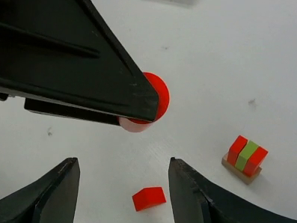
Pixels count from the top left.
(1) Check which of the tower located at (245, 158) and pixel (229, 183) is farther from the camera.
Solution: The more distant is pixel (229, 183).
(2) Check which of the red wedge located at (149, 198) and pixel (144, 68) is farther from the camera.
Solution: The more distant is pixel (144, 68).
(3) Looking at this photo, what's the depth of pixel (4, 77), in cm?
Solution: Pixel (4, 77) sits about 11.4 cm away.
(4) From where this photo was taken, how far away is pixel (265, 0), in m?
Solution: Roughly 0.598 m from the viewpoint.
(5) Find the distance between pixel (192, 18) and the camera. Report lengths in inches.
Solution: That's 23.9 in.
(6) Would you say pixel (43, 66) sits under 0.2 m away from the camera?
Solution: Yep.
